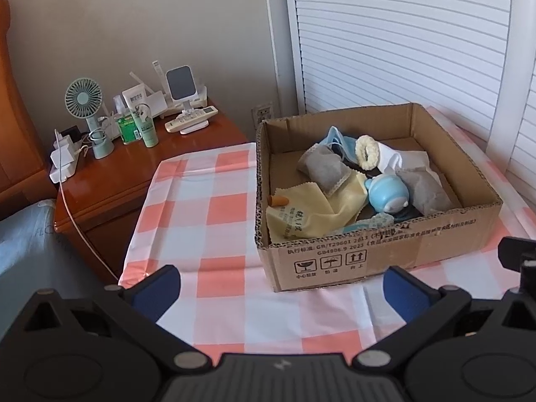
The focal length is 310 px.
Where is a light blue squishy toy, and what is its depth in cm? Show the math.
Pixel: (388, 196)
Opposite edges: (379, 175), (396, 213)
Span in pixels = √((396 − 379)² + (213 − 175)²) = 42 px
Real span ≈ 4.6 cm
Depth = focal length × real span ÷ span in pixels = 310 × 4.6 ÷ 42 = 34.0 cm
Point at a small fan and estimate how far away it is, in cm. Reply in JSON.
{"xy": [83, 97], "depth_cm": 63.0}
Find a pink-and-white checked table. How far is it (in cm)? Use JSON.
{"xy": [219, 215], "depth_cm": 41.8}
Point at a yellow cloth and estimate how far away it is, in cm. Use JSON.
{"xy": [307, 212], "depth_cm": 36.9}
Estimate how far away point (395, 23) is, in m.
0.566
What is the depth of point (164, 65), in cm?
86.0
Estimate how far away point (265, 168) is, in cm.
40.5
